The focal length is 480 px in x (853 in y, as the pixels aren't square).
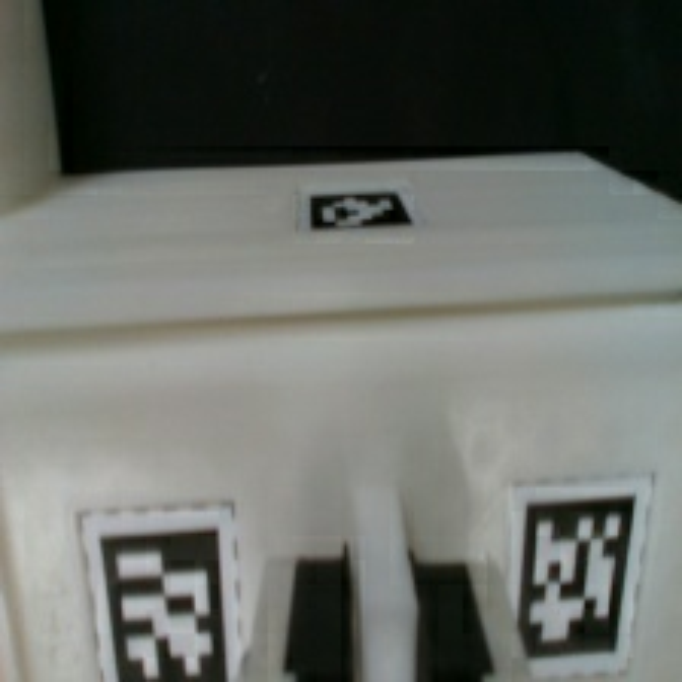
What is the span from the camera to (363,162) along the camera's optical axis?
0.127 metres

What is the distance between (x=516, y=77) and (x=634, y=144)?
0.036m

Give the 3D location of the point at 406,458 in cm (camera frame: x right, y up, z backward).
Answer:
(0.9, -1.0, -7.0)

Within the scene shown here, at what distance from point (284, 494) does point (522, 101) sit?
0.092 metres

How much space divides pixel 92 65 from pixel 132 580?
7.9cm

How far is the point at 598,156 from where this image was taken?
0.131m

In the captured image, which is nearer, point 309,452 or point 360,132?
point 309,452

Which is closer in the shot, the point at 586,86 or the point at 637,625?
the point at 637,625

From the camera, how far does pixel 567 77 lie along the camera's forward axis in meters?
0.126

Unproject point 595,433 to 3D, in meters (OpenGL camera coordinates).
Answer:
(0.043, -0.009, -0.083)

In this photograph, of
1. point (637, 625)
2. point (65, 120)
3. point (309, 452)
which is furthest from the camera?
point (65, 120)

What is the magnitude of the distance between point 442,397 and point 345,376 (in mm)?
20

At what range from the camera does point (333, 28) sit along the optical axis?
0.119 metres

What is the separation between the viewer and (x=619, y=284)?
0.081m

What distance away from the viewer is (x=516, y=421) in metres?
0.082

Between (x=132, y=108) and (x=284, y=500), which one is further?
(x=132, y=108)

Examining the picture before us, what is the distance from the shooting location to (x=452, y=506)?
0.235 feet

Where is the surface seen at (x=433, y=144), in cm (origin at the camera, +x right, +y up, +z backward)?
(2.3, 2.8, -12.7)

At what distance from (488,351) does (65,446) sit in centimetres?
6.3

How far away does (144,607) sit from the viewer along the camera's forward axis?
0.072 meters

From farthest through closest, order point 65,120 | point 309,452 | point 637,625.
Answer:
point 65,120, point 637,625, point 309,452

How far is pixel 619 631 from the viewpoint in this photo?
9.2 centimetres

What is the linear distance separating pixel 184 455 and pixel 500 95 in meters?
0.097
